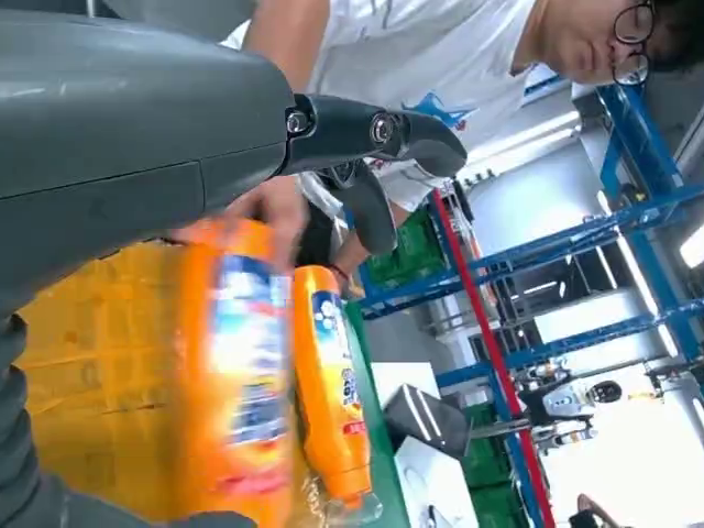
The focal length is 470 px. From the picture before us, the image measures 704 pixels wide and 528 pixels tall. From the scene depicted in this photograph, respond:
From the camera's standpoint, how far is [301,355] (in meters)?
0.522

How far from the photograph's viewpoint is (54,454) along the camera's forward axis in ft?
0.876

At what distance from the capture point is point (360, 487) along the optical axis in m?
0.523

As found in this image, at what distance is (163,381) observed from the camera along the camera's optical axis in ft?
1.206

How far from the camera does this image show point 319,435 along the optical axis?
1.675 ft

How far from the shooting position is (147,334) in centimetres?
36.7

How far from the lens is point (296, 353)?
52.4 cm

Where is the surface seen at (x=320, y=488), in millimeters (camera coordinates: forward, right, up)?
(542, -37, -261)

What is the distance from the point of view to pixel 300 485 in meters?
0.504

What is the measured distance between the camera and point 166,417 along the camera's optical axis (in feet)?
1.179
